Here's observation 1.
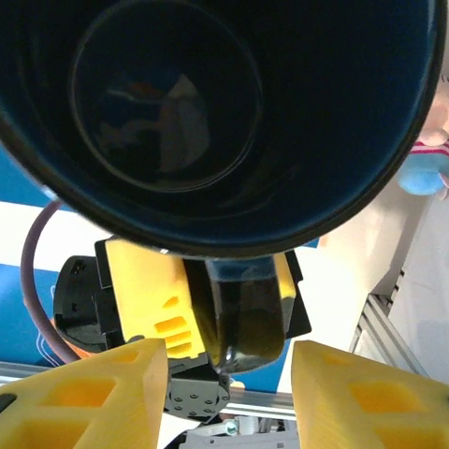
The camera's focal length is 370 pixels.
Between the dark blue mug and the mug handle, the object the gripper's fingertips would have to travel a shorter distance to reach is the mug handle.
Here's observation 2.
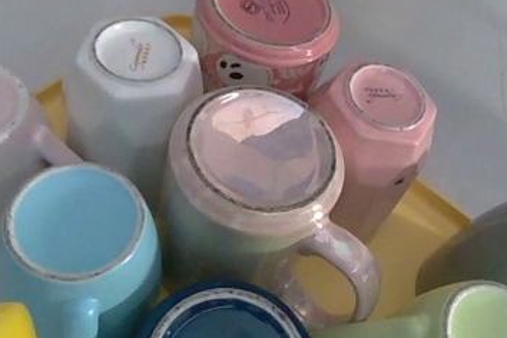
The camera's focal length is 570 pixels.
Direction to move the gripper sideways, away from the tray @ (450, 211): left.
